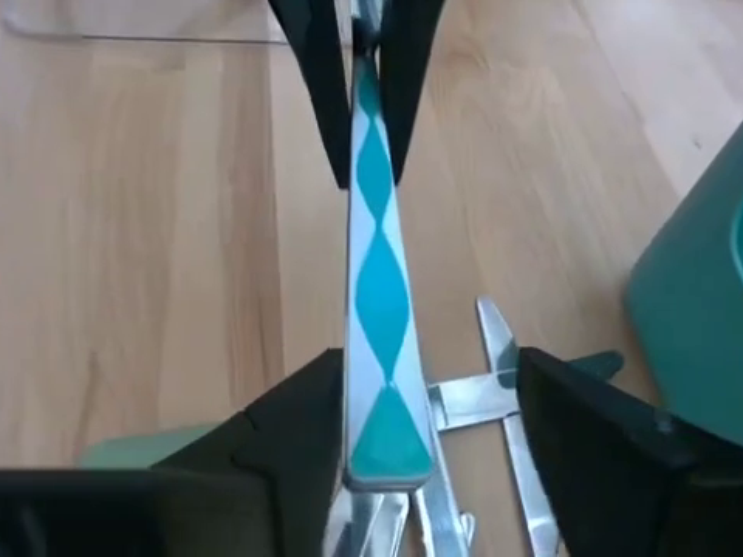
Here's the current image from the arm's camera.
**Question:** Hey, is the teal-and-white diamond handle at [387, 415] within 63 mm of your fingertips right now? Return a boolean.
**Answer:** True

